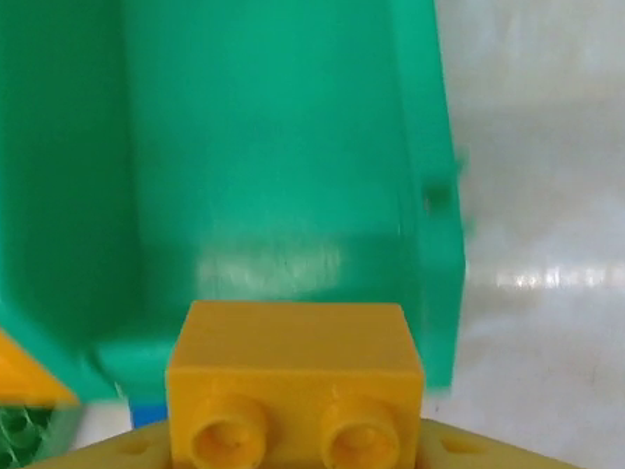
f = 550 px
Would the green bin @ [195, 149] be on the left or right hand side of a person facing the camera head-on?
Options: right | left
right
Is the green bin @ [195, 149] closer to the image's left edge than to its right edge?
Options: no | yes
yes
